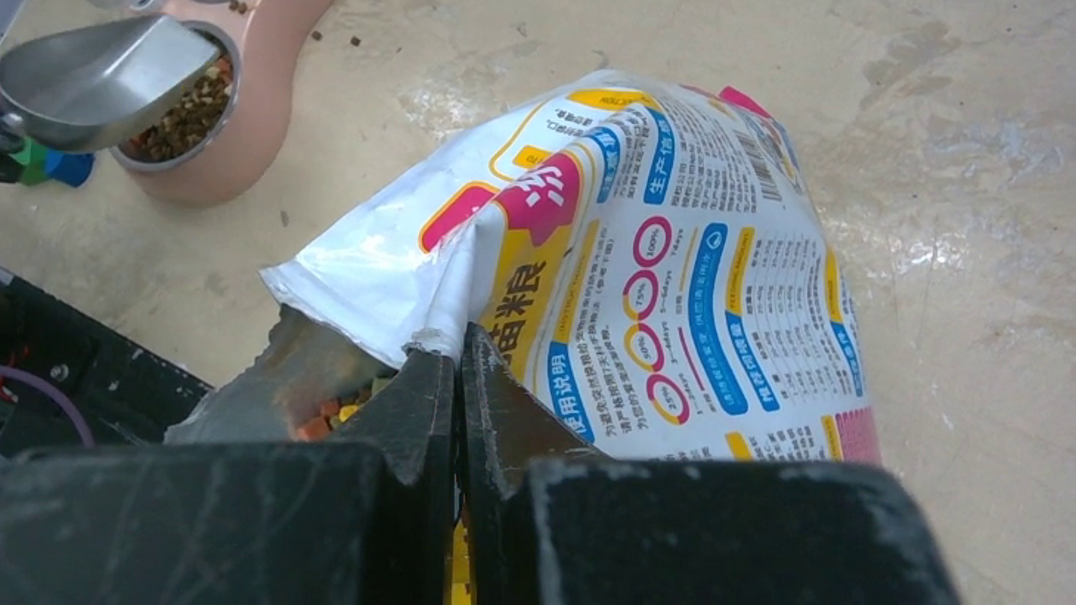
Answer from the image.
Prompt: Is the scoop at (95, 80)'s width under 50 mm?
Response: nope

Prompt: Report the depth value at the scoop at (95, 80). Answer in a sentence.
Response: The depth of the scoop at (95, 80) is 15.5 in.

